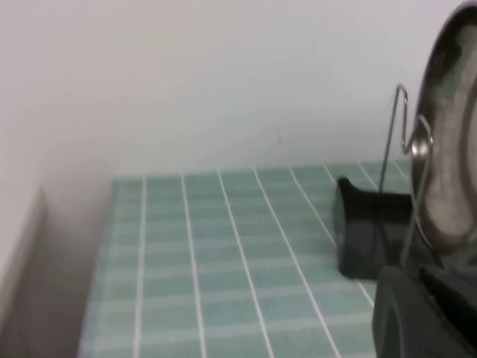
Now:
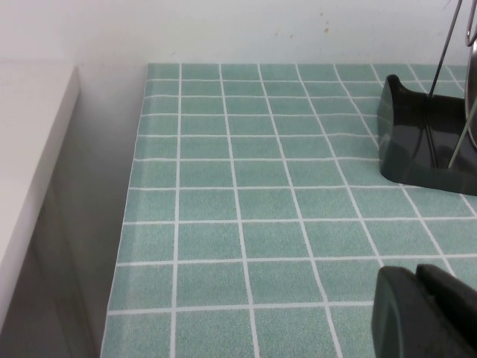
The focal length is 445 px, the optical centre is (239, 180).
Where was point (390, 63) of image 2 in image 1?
[341, 163]
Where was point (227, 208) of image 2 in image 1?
[189, 320]
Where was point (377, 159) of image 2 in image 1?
[334, 256]
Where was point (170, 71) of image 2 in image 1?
[133, 185]
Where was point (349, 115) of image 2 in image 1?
[307, 216]
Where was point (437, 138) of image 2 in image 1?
[390, 231]
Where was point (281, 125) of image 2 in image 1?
[242, 230]
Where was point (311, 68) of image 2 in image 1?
[268, 173]
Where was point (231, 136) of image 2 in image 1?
[193, 246]
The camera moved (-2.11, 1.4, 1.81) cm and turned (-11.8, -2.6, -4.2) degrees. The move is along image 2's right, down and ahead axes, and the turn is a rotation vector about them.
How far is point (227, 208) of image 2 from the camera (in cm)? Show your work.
Match in image 1: (189, 320)
Lens distortion: small
Corrected for the turn = (189, 320) rotated by (11.8, 2.6, 4.2) degrees = (205, 221)
Shift in x = 205 - 227 = -22 px
Pixels from centre = 205 - 239 = -34 px
Depth = (focal length * move right - pixels from centre * move ahead) / shift = (445 * (-2.11) - (-34) * 1.81) / (-22) = (-938.95 - (-61.54)) / (-22) = -877.41 / (-22) = 39.9 cm
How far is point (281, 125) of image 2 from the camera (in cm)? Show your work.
Match in image 1: (242, 230)
Lens distortion: small
Corrected for the turn = (242, 230) rotated by (11.8, 2.6, 4.2) degrees = (262, 139)
Shift in x = 262 - 281 = -19 px
Pixels from centre = 262 - 239 = 23 px
Depth = (focal length * move right - pixels from centre * move ahead) / shift = (445 * (-2.11) - 23 * 1.81) / (-19) = (-938.95 - 41.63) / (-19) = -980.58 / (-19) = 51.6 cm
